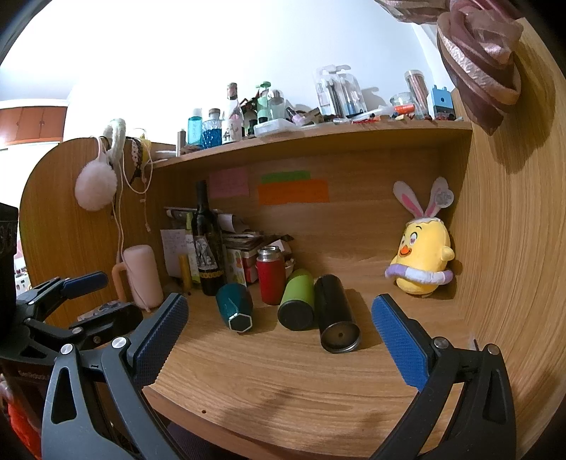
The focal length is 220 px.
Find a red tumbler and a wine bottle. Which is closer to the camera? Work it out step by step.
Red tumbler: at (270, 264), depth ≈ 46.3 cm
Wine bottle: at (207, 234), depth ≈ 51.5 cm
Compare the depths: 46.3 < 51.5
Closer to the camera: red tumbler
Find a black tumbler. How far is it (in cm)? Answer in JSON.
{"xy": [340, 336], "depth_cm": 30.3}
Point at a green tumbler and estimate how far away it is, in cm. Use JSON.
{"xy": [295, 313], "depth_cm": 37.1}
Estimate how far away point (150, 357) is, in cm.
6.6
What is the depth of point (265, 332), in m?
0.38
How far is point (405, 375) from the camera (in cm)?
6.5
